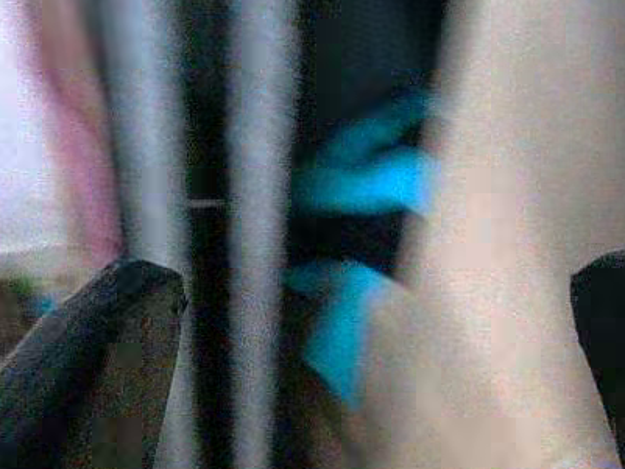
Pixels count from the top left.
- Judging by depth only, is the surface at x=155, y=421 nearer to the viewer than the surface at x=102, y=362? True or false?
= False
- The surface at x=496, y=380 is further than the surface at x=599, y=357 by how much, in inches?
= 11.8
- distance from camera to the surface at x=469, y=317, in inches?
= 13.4
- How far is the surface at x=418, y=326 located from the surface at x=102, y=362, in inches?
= 10.6
